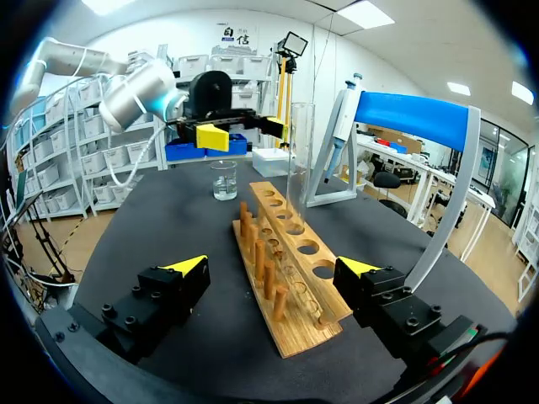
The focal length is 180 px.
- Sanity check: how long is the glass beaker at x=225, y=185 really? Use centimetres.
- approximately 9.2 centimetres
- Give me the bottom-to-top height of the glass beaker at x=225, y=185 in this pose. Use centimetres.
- approximately 8.3 centimetres
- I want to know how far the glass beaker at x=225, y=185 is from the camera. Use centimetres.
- approximately 40.0 centimetres
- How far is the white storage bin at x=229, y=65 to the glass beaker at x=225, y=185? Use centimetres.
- approximately 165.9 centimetres
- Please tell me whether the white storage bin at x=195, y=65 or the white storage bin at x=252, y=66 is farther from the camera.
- the white storage bin at x=252, y=66
